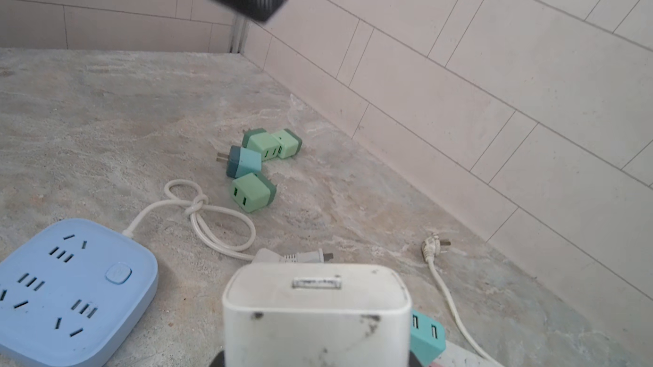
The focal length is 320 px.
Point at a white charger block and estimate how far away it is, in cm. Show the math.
Pixel: (315, 321)
Edge pixels: (224, 356), (408, 356)
Apparent size = 408 − 224 = 184 px
Physical size ≈ 4.4 cm
Distance from the camera = focal length × physical size / apparent size = 320 × 4.4 / 184 = 7.7 cm
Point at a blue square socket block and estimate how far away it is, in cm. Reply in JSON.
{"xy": [57, 305], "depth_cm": 22.3}
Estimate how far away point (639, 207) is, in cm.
45.8
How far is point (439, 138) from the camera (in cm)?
59.5
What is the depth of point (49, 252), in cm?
24.6
